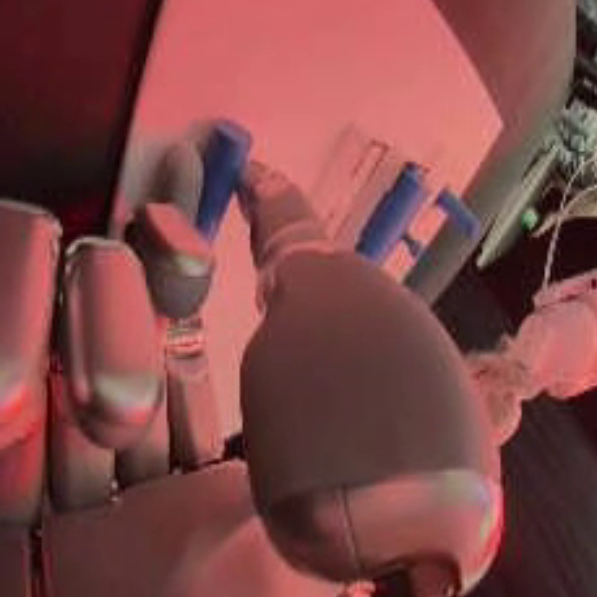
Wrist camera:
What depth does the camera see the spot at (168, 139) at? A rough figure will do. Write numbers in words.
eleven centimetres

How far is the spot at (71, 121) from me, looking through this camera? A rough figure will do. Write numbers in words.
eight centimetres

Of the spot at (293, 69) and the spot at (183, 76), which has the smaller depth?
the spot at (183, 76)

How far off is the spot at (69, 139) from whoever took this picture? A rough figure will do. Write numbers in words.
eight centimetres

